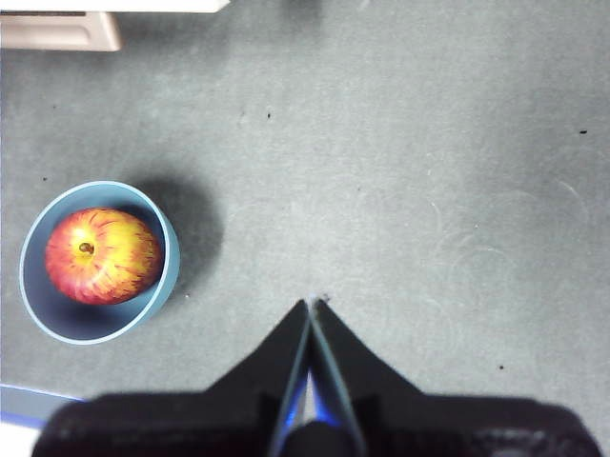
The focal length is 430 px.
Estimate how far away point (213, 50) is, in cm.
40.2
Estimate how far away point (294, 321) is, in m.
0.111
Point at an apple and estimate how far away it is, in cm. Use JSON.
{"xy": [102, 252], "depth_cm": 30.6}
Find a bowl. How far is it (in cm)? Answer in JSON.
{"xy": [74, 323], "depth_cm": 32.8}
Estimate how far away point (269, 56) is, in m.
0.390
